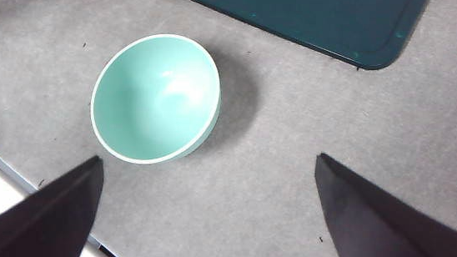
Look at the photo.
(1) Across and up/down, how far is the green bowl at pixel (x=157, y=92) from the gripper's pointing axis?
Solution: Left: 5.4 centimetres; down: 8.2 centimetres.
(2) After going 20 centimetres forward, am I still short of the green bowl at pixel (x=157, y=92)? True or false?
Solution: True.
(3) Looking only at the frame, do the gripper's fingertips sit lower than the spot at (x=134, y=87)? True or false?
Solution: True.
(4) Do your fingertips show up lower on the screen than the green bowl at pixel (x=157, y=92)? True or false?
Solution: True.
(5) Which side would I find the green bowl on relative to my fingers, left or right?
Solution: Left.
